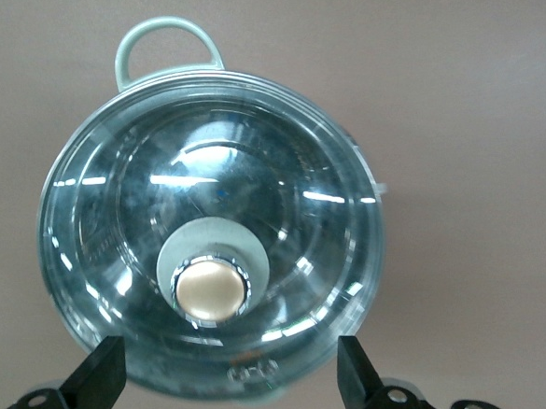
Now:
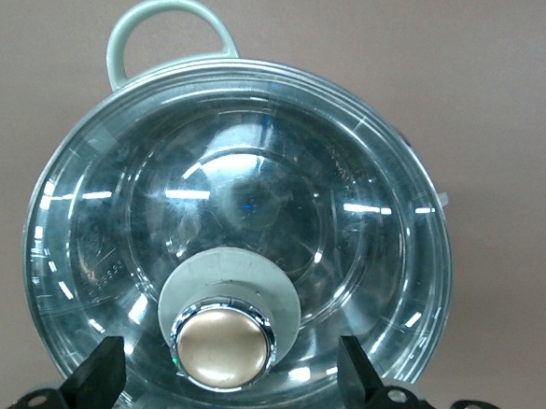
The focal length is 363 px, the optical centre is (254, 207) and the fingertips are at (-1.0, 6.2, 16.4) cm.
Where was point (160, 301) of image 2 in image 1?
[158, 260]
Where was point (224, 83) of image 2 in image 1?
[212, 89]
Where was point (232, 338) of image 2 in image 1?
[218, 283]
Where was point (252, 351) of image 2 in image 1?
[233, 293]
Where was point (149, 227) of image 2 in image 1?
[136, 208]
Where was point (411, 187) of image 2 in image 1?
[356, 179]
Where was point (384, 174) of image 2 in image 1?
[336, 167]
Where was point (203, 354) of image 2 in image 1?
[197, 295]
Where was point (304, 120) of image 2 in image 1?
[274, 121]
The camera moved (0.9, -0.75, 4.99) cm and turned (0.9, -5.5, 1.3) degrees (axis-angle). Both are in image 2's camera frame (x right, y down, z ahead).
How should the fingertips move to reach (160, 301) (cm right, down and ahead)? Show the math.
Same point in image 1: (158, 260)
Lens distortion: small
Corrected for the turn = (158, 260) rotated by (-0.9, 5.5, -1.3) degrees = (196, 266)
Disparity in x = 196 - 160 = 36 px
Pixels from centre = 196 - 254 = -58 px
Depth = (focal length * move right - pixels from centre * move ahead) / disparity = (363 * 0.9 - (-58) * 4.99) / 36 = (326.7 - (-289.42)) / 36 = 616.12 / 36 = 17.1 cm
Right of the camera = (x - centre x) * depth / focal length = (160 - 254) * 17.1 / 363 = -4.4 cm
Down from the camera = (y - centre y) * depth / focal length = (301 - 207) * 17.1 / 363 = 4.4 cm
Offset = (right, down, depth) - fingertips = (-4.4, 4.4, 17.1) - (-1.0, 6.2, 16.4) = (-3.4, -1.8, 0.7) cm
Between the fingers? maybe
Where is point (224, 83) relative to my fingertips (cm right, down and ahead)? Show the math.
Same point in image 1: (212, 89)
Lens distortion: small
Corrected for the turn = (212, 89) rotated by (-0.9, 5.5, -1.3) degrees = (245, 97)
Disparity in x = 245 - 224 = 21 px
Pixels from centre = 245 - 254 = -9 px
Depth = (focal length * move right - pixels from centre * move ahead) / disparity = (363 * 0.9 - (-9) * 4.99) / 21 = (326.7 - (-44.91)) / 21 = 371.61 / 21 = 17.7 cm
Right of the camera = (x - centre x) * depth / focal length = (224 - 254) * 17.7 / 363 = -1.5 cm
Down from the camera = (y - centre y) * depth / focal length = (83 - 207) * 17.7 / 363 = -6.0 cm
Offset = (right, down, depth) - fingertips = (-1.5, -6.0, 17.7) - (-1.0, 6.2, 16.4) = (-0.5, -12.2, 1.3) cm
Between the fingers? no
